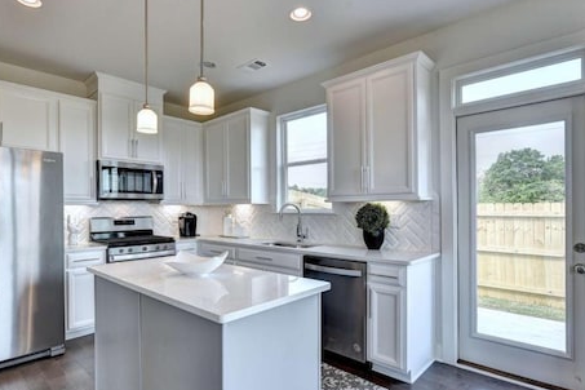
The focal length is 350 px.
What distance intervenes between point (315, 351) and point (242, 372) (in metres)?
0.54

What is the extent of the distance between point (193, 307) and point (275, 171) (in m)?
3.13

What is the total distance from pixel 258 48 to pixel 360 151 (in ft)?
4.51

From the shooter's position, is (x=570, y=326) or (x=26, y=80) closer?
(x=570, y=326)

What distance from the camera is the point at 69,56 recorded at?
11.0ft

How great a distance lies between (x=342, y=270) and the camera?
303cm

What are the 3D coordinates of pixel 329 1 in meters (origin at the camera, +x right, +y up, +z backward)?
(0.26, 1.41, -2.69)

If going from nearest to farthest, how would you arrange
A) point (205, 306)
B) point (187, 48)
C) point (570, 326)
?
point (205, 306) < point (570, 326) < point (187, 48)

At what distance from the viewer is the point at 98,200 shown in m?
3.86

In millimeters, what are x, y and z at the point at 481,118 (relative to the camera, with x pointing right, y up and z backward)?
(1489, 607, -3000)

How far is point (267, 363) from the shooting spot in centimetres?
157

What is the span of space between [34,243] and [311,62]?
316 centimetres

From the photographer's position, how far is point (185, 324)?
1525 mm

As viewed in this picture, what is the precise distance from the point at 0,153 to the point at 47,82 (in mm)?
1446

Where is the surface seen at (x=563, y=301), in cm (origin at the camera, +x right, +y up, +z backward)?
(192, -77, -267)

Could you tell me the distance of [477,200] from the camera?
3032 millimetres

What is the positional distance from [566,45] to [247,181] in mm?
3088

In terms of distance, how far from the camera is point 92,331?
3.49 m

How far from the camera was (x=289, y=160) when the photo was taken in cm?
441

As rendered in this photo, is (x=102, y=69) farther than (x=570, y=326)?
Yes

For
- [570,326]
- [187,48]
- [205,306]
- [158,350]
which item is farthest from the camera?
[187,48]

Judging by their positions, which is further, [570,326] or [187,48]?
[187,48]

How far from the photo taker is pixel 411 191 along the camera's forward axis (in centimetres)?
299
